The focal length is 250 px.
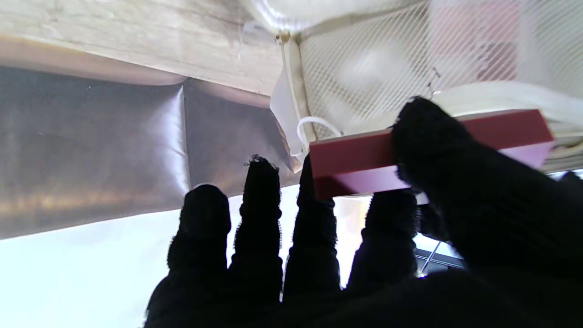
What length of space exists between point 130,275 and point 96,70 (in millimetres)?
274

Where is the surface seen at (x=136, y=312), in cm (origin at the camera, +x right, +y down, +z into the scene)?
(-20.8, 20.2, 33.1)

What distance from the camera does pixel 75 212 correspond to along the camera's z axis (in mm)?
295

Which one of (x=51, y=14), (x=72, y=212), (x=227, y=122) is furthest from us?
(x=227, y=122)

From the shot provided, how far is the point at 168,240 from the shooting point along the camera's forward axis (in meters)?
0.372

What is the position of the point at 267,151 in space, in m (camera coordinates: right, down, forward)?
(-0.053, -0.026, 0.553)

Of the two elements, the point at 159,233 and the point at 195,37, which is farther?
the point at 159,233

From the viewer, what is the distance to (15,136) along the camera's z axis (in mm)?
263

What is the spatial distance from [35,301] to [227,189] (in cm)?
27.3

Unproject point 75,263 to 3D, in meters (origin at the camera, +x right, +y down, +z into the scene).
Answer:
(-0.254, 0.118, 0.288)

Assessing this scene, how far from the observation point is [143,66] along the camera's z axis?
0.364 meters

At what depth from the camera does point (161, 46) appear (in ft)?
0.973

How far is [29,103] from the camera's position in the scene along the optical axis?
27.4cm

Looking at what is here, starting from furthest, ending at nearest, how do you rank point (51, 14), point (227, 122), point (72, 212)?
1. point (227, 122)
2. point (72, 212)
3. point (51, 14)

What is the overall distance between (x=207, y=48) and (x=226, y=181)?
0.239 meters

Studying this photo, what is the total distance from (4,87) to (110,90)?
9.9cm

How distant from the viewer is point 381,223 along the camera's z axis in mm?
112

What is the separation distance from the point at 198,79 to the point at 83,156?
0.675 feet

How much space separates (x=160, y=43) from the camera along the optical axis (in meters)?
0.288

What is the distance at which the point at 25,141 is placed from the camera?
26.8 cm

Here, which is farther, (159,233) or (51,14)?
(159,233)

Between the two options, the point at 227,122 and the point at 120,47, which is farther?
the point at 227,122

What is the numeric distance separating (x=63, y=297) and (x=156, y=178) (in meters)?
0.169
